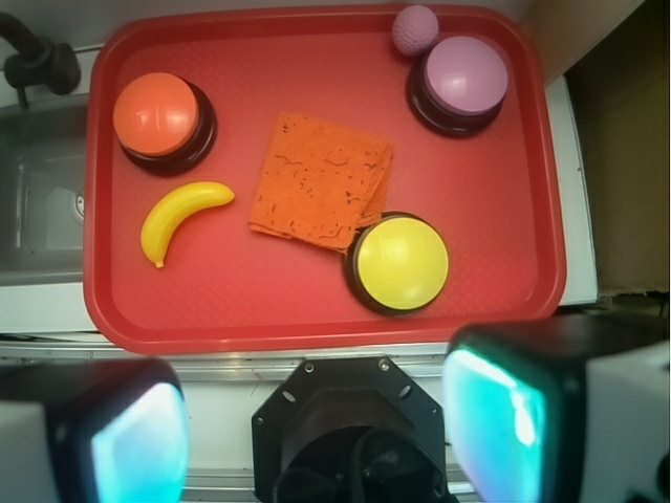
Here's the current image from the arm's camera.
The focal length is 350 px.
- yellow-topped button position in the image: [398, 263]
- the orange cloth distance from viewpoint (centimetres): 29
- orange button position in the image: [160, 117]
